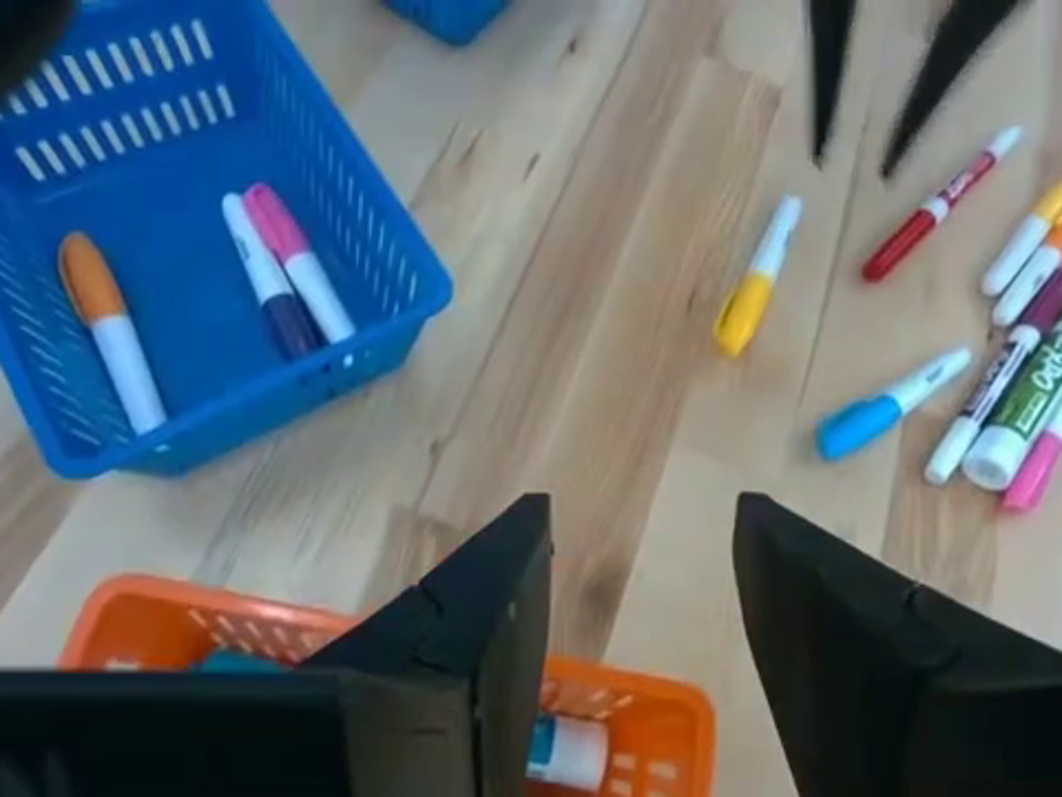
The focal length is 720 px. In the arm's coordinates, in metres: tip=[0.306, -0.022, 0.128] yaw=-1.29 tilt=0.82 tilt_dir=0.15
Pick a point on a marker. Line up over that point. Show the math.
Marker: at (567, 756)
Spot straight below the gripper: (555, 654)
Gap right in the picture: about 0.001 m
Gap up in the picture: about -0.030 m
Picture right, in the arm's axes = (cos(yaw), sin(yaw)) = (cos(-1.29), sin(-1.29)) = (0.277, -0.961)
Picture up, in the arm's axes = (-sin(yaw), cos(yaw)) = (0.961, 0.277)
Move = gap right * picture right + gap up * picture up = 0.001 * (0.277, -0.961) + (-0.030) * (0.961, 0.277) = (-0.029, -0.009) m
Goal = tip + move = (0.306, -0.022) + (-0.029, -0.009) = (0.277, -0.031) m
Length of the move = sqrt((-0.029)^2 + (-0.009)^2) = 0.030 m
Lined up before the move (within 0.02 m)? 0.030 >= 0.02, so no
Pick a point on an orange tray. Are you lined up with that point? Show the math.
Orange tray: at (138, 632)
Spot straight below the gripper: (555, 654)
Gap right in the picture: about -0.107 m
Gap up in the picture: about -0.004 m
Picture right, in the arm's axes = (cos(yaw), sin(yaw)) = (cos(-1.29), sin(-1.29)) = (0.277, -0.961)
Picture up, in the arm's axes = (-sin(yaw), cos(yaw)) = (0.961, 0.277)
Move = gap right * picture right + gap up * picture up = -0.107 * (0.277, -0.961) + (-0.004) * (0.961, 0.277) = (-0.033, 0.102) m
Goal = tip + move = (0.306, -0.022) + (-0.033, 0.102) = (0.273, 0.080) m
Length of the move = sqrt((-0.033)^2 + 0.102^2) = 0.107 m
Lined up (within 0.02 m)? 0.107 >= 0.02, so no
